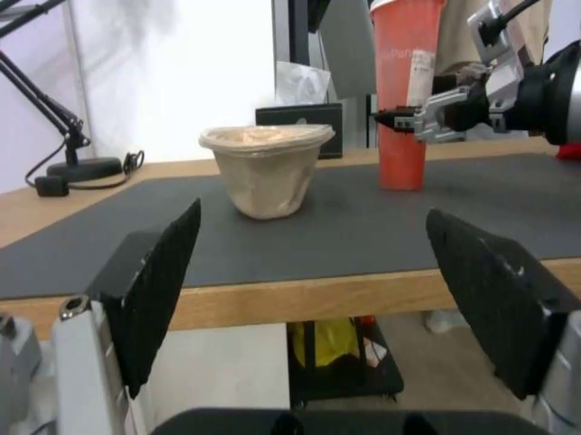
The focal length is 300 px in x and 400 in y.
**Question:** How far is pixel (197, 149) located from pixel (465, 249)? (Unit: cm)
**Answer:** 83.0

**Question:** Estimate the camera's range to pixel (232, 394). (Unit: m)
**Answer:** 1.060

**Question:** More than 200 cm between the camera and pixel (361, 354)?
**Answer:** no

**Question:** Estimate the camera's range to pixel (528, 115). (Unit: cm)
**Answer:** 29.9

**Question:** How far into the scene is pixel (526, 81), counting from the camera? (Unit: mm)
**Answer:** 299

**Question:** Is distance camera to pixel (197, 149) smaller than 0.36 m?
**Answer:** no

